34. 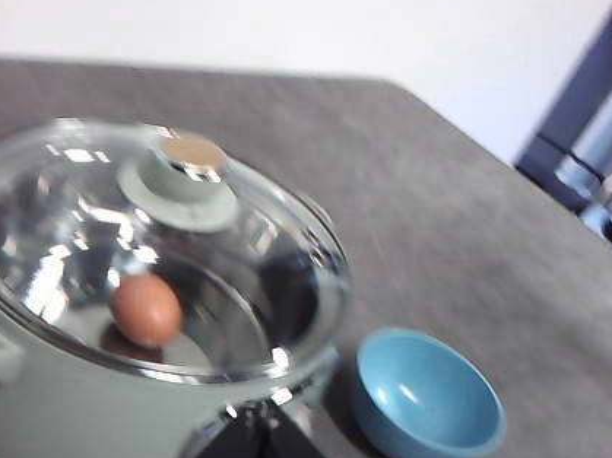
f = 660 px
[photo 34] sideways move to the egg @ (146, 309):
Left by 3 in.
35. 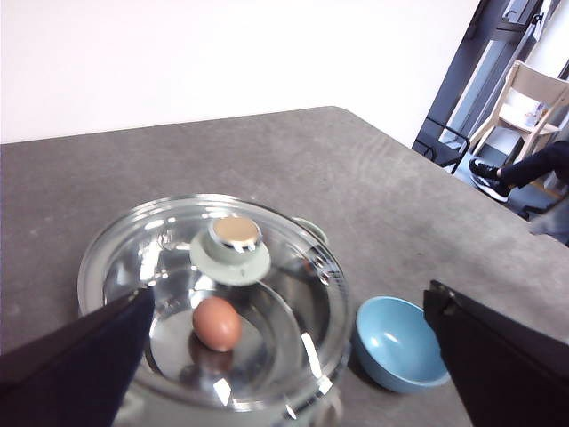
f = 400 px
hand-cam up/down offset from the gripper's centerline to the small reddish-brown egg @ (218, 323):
Down by 6 in.
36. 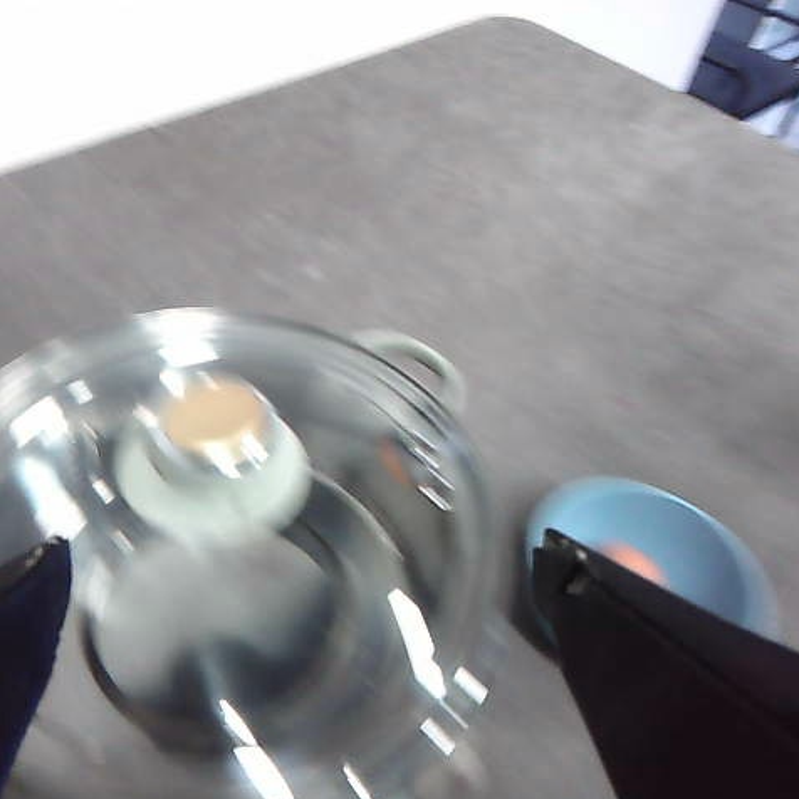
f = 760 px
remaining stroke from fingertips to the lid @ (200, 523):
5 in.
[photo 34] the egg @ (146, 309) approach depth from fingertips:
11 in.
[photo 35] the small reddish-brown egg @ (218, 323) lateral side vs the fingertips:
Left.
